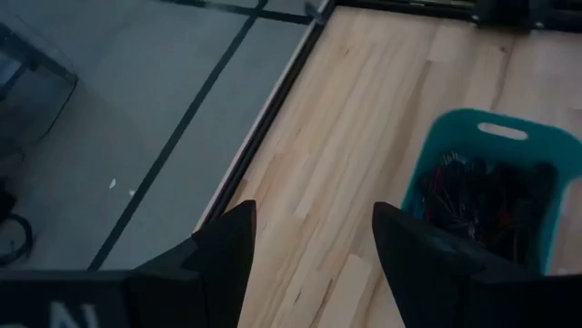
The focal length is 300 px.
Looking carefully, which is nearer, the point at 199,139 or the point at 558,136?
the point at 558,136

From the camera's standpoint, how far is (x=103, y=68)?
7.346 feet

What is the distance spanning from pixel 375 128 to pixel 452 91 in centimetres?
16.3

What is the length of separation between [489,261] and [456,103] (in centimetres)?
56.9

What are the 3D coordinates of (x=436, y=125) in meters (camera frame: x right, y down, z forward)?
(0.211, -0.061, 0.432)

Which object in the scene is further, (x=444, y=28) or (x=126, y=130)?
(x=126, y=130)

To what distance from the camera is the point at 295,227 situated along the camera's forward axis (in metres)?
0.536

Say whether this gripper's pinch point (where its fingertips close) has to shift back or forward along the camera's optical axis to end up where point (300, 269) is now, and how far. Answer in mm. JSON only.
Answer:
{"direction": "forward", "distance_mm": 395}

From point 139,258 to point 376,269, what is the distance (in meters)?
1.444

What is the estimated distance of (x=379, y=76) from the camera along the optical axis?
615 mm

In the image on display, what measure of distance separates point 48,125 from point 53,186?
1.805 feet

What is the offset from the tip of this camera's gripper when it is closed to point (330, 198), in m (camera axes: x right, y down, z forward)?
(0.058, 0.039, 0.431)

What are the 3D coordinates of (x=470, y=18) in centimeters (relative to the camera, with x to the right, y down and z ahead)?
(37.1, -30.8, 60.8)

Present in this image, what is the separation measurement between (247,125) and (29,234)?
1456 mm

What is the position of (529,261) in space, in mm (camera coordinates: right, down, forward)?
(312, 124, 383)

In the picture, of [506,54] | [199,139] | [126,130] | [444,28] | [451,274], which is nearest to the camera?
[451,274]

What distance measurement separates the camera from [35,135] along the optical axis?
212.0 cm

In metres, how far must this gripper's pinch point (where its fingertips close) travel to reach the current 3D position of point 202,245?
0.051

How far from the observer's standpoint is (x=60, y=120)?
212.2 cm

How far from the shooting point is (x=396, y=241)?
0.087m

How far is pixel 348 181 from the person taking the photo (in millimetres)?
544

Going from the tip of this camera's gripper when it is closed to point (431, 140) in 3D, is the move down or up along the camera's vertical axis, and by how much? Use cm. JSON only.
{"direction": "up", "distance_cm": 5.8}

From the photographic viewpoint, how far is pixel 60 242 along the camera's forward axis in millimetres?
1694

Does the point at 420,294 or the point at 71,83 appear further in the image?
the point at 71,83

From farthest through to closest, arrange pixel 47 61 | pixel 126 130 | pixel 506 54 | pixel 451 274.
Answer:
pixel 47 61, pixel 126 130, pixel 506 54, pixel 451 274

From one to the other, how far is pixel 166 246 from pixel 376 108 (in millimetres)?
1344

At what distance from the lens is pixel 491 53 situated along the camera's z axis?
0.570 m
